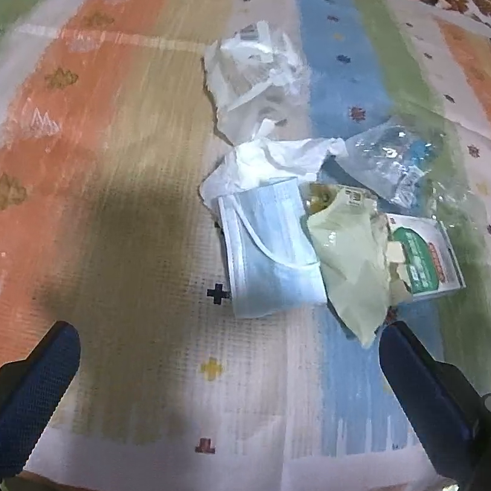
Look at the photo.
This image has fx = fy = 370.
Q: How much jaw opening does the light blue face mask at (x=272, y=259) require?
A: around 0.060 m
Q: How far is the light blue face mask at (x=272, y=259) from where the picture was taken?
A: around 0.247 m
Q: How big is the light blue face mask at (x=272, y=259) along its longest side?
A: around 0.087 m
